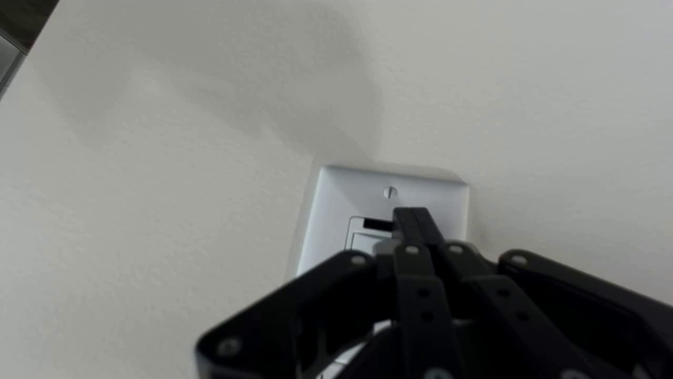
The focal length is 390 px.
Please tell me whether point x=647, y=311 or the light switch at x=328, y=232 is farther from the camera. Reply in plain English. Between point x=647, y=311 and the light switch at x=328, y=232, the greater distance from the camera belongs to the light switch at x=328, y=232.
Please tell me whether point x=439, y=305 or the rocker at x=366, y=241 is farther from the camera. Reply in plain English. Between point x=439, y=305 and the rocker at x=366, y=241, the greater distance from the camera belongs to the rocker at x=366, y=241.
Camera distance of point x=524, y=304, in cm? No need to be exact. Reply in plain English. The camera is separated from point x=524, y=304 by 9 centimeters.
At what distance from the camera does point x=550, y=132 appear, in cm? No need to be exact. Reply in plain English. Seen from the camera, point x=550, y=132 lies at a depth of 20 centimeters.
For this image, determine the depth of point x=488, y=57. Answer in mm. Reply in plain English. Point x=488, y=57 has a depth from the camera of 221 millimeters.
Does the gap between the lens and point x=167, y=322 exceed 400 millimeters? no
